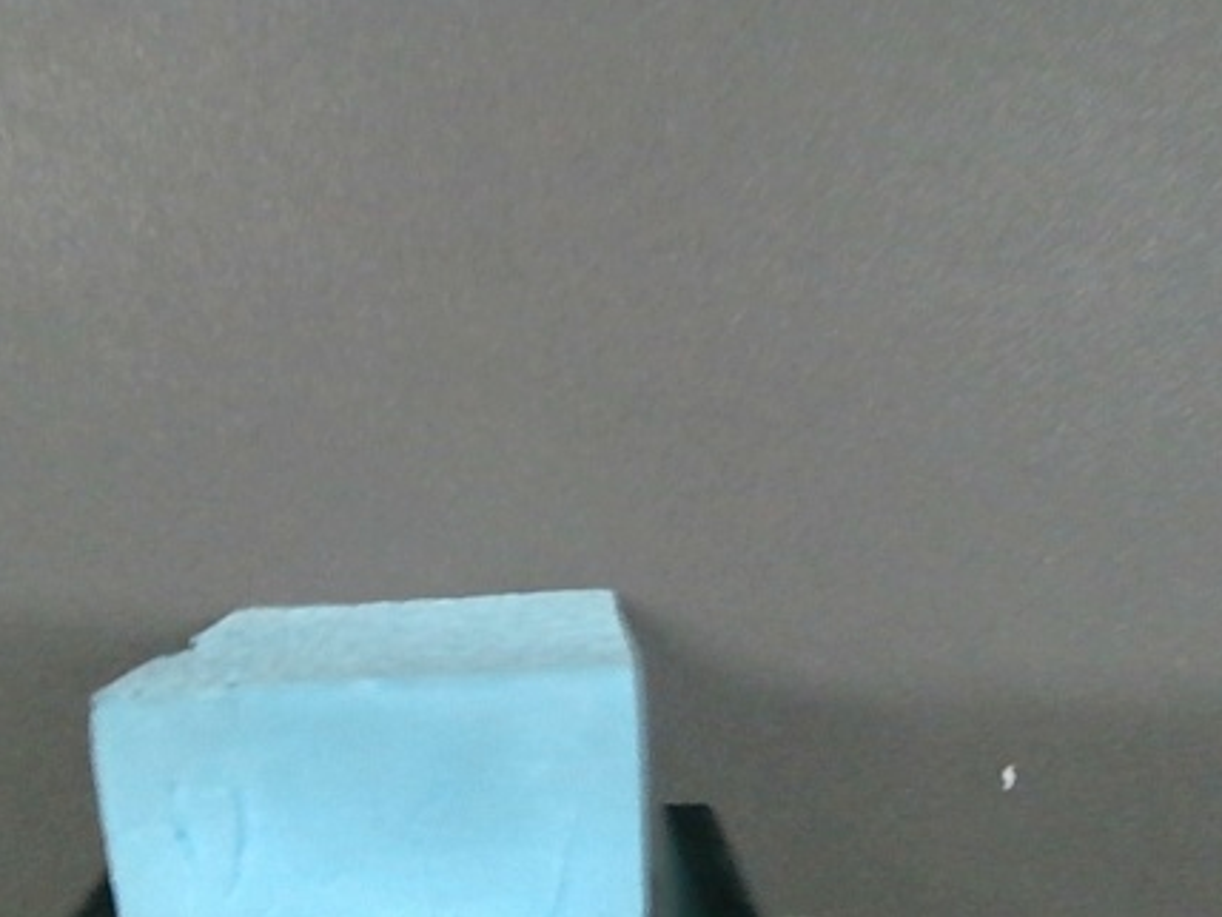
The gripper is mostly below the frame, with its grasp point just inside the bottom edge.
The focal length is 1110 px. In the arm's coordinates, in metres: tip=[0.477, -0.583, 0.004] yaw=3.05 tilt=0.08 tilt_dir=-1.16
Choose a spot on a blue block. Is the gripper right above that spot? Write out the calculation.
Blue block: at (380, 858)
Where the gripper would land: (435, 902)
Offset right in the image: about -0.001 m
Offset up in the image: about 0.022 m
Image right, in the arm's axes = (cos(yaw), sin(yaw)) = (cos(3.05), sin(3.05)) = (-0.996, 0.091)
Image up, in the arm's axes = (-sin(yaw), cos(yaw)) = (-0.091, -0.996)
Move = offset right * image right + offset up * image up = -0.001 * (-0.996, 0.091) + 0.022 * (-0.091, -0.996) = (-0.001, -0.022) m
Target = tip + move = (0.477, -0.583) + (-0.001, -0.022) = (0.476, -0.605) m
Distance to move = sqrt((-0.001)^2 + (-0.022)^2) = 0.022 m
Lined up (within 0.02 m)? 0.022 >= 0.02, so no
